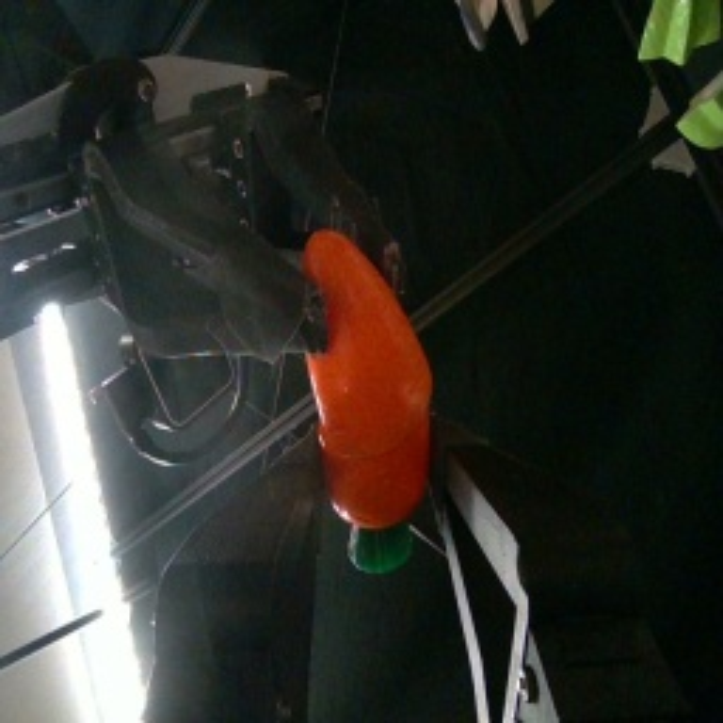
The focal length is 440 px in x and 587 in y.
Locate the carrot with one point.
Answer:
(368, 396)

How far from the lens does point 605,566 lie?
0.238ft

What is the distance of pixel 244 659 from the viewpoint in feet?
0.227

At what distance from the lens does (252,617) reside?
6.9cm

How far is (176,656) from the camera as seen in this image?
0.069 metres

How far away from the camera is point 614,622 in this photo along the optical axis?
72mm

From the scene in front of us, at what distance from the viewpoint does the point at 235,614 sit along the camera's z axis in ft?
0.228

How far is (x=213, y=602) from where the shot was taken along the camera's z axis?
2.75 inches

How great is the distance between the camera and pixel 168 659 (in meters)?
0.069
